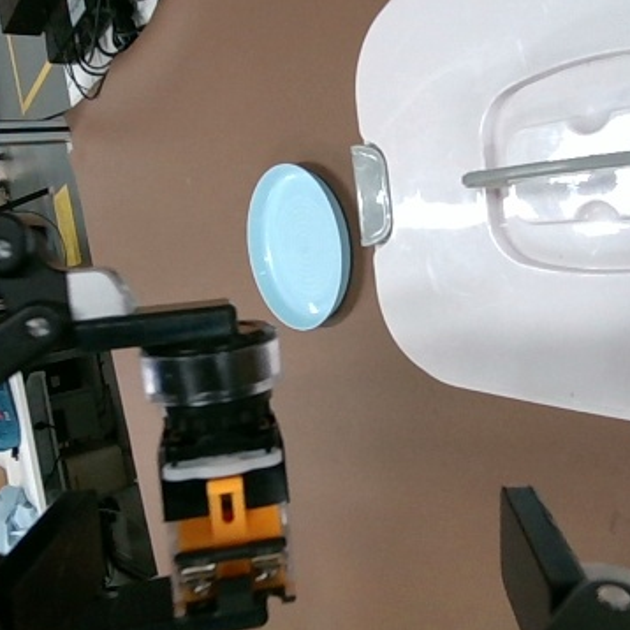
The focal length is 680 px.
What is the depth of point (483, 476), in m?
0.59
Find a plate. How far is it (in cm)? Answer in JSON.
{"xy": [296, 222], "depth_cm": 75.6}
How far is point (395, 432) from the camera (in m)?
0.68
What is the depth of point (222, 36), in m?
0.84
